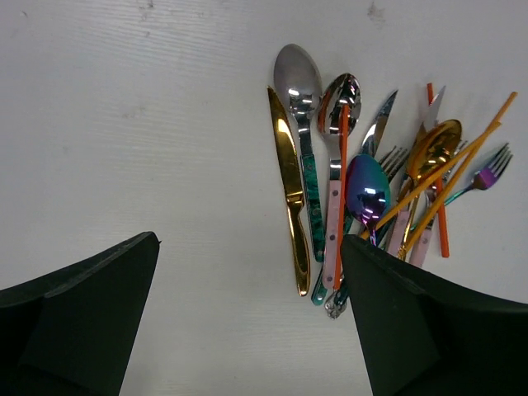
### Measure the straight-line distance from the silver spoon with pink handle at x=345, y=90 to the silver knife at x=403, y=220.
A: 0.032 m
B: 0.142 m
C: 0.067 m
B: 0.142 m

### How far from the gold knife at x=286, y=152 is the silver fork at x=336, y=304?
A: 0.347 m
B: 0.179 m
B: 0.179 m

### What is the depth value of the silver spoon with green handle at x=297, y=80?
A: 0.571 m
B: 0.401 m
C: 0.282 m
C: 0.282 m

